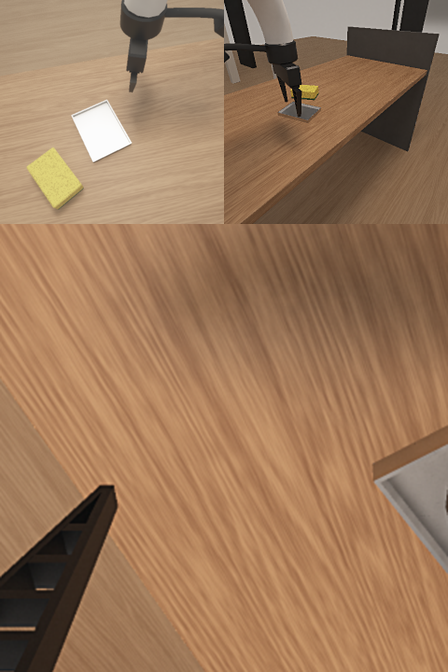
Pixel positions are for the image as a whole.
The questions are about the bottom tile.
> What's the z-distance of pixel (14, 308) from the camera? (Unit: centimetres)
26.6 centimetres.
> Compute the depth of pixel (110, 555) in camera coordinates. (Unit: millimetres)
1275 millimetres.
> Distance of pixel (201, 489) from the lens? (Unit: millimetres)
309 millimetres.
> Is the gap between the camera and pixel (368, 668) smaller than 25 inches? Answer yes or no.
Yes.
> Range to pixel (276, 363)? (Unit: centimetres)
26.3 centimetres.
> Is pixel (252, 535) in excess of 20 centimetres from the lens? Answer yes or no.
Yes.
